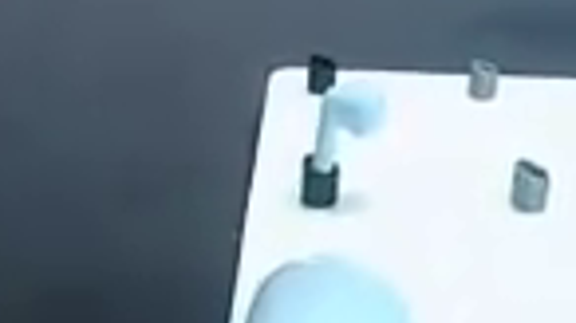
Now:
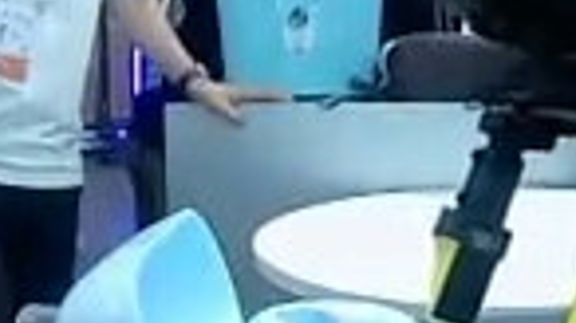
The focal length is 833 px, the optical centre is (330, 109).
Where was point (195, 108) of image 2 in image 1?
out of view
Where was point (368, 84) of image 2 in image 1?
out of view
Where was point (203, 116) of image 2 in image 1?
out of view
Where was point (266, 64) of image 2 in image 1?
out of view
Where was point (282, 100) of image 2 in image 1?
out of view
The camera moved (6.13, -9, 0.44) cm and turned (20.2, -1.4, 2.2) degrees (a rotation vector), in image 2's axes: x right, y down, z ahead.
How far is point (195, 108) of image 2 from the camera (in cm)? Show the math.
Match in image 1: out of view, so can't triangulate
Depth ≈ 147.1 cm
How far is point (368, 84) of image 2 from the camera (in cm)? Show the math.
Match in image 1: out of view, so can't triangulate
Depth ≈ 158.2 cm
